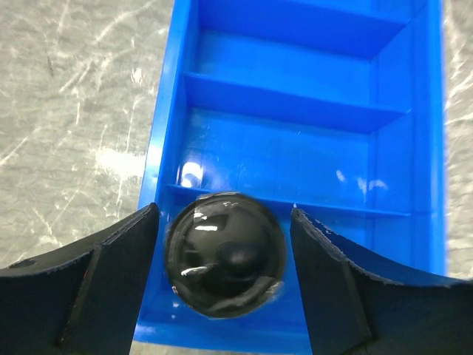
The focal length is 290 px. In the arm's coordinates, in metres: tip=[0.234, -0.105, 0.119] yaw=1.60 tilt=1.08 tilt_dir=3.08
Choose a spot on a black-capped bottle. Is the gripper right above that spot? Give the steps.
Black-capped bottle: at (225, 254)
Spot straight below the gripper: (223, 213)
Offset right in the picture ≈ 0.000 m
Offset up in the picture ≈ -0.020 m
Picture right, in the arm's axes = (cos(yaw), sin(yaw)) = (cos(1.60), sin(1.60)) = (-0.029, 1.000)
Picture up, in the arm's axes = (-sin(yaw), cos(yaw)) = (-1.000, -0.029)
Move = offset right × picture right + offset up × picture up = 0.000 × (-0.029, 1.000) + (-0.020) × (-1.000, -0.029) = (0.020, 0.001) m
Target = tip + move = (0.234, -0.105) + (0.020, 0.001) = (0.254, -0.104) m
Distance to move = √(0.020² + 0.001²) = 0.02002 m
Lined up (within 0.02 m)? 0.02002 ≥ 0.02, so no
